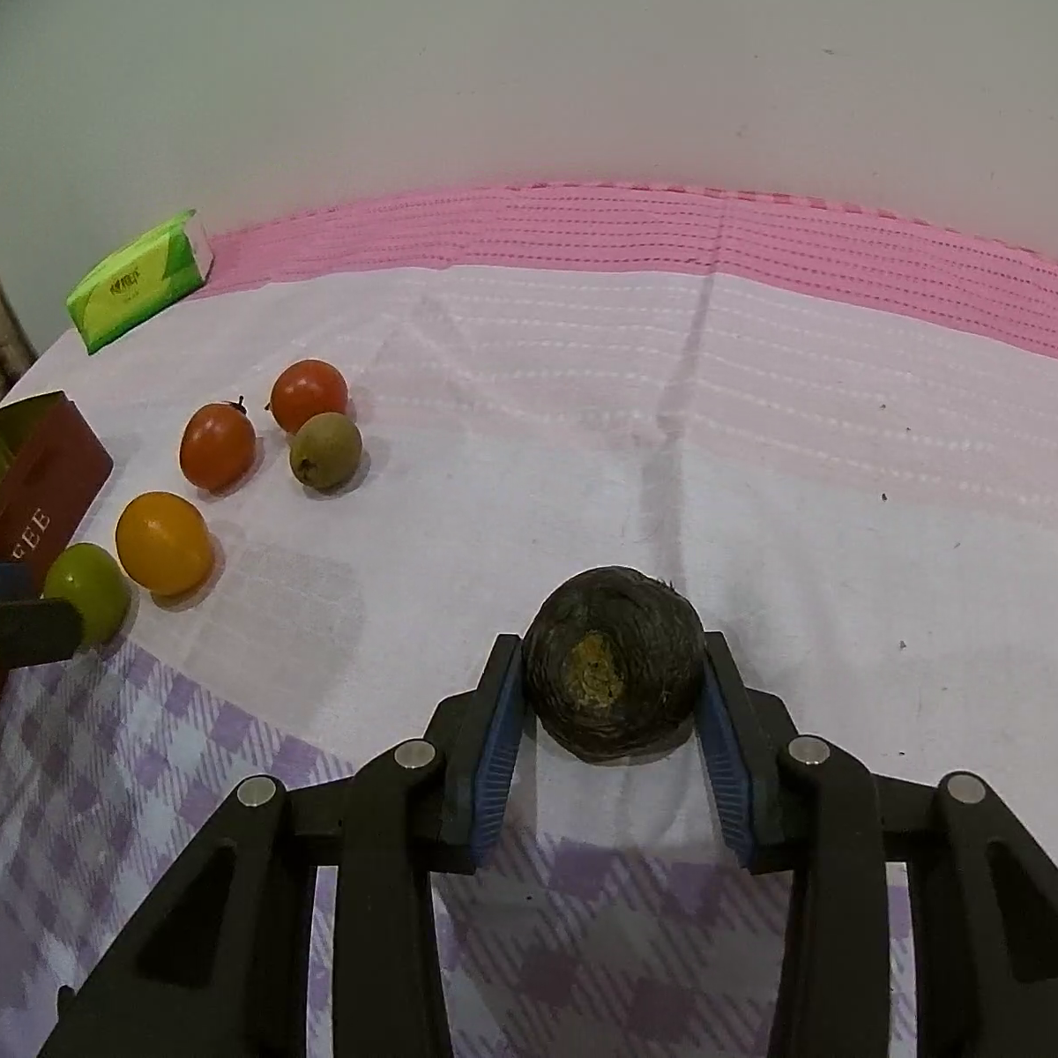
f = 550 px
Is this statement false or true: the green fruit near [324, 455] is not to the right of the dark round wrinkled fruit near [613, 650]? true
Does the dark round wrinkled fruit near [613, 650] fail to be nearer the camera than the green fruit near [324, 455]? no
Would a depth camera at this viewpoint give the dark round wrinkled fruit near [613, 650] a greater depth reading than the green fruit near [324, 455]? no
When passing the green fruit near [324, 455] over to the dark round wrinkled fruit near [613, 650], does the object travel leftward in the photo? no
